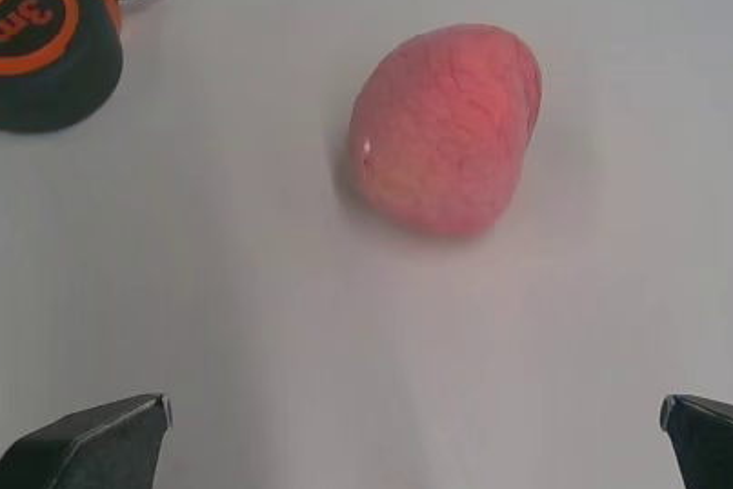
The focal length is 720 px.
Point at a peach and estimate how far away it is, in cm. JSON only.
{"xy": [444, 128], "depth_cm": 20.1}
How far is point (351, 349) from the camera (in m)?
0.225
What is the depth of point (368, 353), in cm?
22.5
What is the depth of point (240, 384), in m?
0.221
